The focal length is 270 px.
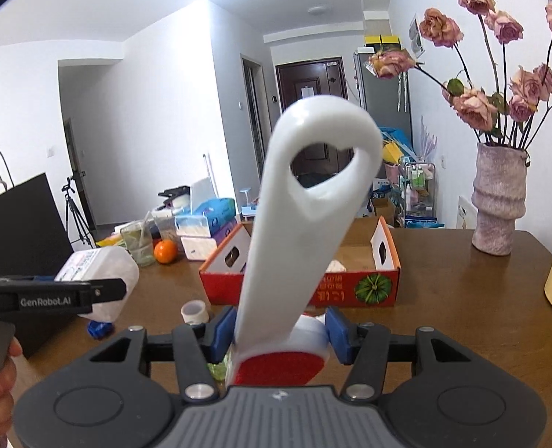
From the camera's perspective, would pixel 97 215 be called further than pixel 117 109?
Yes

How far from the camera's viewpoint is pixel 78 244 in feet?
7.31

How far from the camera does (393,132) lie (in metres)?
2.35

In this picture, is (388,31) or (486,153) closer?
(486,153)

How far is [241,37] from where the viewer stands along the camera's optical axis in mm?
3152

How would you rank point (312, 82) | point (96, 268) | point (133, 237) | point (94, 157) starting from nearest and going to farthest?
point (96, 268) < point (133, 237) < point (94, 157) < point (312, 82)

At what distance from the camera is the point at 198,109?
276.2 centimetres

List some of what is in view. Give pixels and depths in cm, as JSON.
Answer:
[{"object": "lint brush", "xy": [305, 209], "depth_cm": 7.1}]

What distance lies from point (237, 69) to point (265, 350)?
11.983 ft

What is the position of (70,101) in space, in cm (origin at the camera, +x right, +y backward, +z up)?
(-337.1, -320.4, 211.2)

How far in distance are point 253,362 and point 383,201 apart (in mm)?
2441

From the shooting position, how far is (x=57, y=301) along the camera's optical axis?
0.12 meters

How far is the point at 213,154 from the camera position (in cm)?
292.9

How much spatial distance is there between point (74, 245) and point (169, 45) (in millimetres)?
2439

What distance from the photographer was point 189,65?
2573mm

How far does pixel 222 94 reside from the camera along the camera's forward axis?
2.74 m

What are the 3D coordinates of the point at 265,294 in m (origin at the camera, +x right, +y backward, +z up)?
(-0.003, -0.087, -0.023)

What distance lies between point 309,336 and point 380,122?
3100 millimetres
